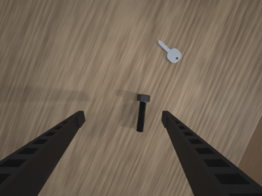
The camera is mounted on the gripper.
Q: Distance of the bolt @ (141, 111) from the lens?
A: Roughly 170 millimetres
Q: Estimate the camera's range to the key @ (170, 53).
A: Roughly 178 millimetres
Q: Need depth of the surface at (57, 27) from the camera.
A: Roughly 173 millimetres
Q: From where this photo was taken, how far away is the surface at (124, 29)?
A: Roughly 177 millimetres
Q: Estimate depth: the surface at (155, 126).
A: Roughly 186 millimetres
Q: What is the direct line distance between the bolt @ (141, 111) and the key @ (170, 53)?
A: Roughly 107 millimetres
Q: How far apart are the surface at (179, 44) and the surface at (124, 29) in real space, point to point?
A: Roughly 95 millimetres
